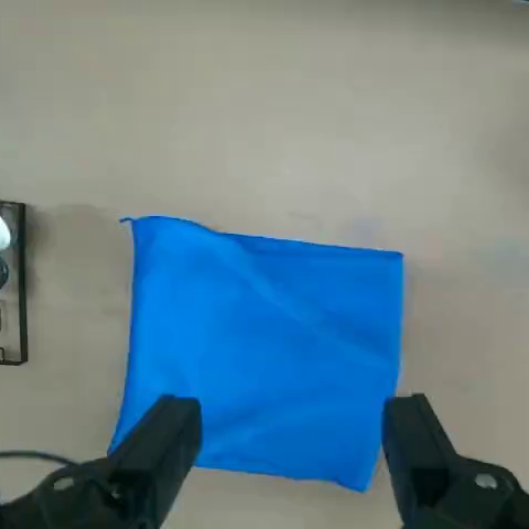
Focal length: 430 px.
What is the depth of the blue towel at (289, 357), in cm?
60.4
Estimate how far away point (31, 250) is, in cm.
58.6
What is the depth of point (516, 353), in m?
0.60
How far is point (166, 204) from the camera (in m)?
0.57
